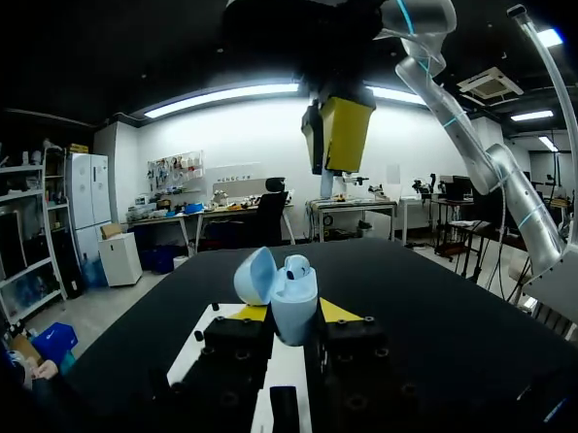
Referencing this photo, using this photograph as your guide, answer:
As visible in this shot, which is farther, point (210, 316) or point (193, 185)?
point (193, 185)

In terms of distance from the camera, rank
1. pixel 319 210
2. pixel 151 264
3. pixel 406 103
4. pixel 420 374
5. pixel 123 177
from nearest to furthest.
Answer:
1. pixel 420 374
2. pixel 319 210
3. pixel 151 264
4. pixel 123 177
5. pixel 406 103

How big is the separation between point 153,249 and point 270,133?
2451mm

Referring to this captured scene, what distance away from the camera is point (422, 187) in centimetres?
254.0

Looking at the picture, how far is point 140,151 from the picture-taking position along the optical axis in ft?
9.788

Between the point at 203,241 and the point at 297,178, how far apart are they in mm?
1650

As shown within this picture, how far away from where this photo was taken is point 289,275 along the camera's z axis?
11.2cm

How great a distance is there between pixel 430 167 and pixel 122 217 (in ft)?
17.827

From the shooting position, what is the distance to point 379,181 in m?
3.029

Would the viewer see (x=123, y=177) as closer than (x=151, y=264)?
No

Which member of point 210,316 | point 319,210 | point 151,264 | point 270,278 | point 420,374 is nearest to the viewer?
point 270,278

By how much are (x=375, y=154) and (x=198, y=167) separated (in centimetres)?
283.3

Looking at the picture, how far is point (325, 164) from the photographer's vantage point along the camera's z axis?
0.105 meters

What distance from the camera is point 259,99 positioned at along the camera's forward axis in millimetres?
2928

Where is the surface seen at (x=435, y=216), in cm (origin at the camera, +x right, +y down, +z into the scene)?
(266.9, -3.1, 305.5)

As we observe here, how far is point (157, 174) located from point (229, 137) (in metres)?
1.449

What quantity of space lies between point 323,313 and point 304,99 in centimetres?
344.8

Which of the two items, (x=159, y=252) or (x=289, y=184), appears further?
(x=289, y=184)

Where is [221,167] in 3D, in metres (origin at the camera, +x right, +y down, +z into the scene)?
(-1.065, -0.769, 3.029)

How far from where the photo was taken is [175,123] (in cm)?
295.0

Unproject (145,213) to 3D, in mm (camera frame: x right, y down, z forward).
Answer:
(-2278, -73, 2670)

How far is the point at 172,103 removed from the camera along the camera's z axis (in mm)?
2376

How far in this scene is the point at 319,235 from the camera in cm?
250.4
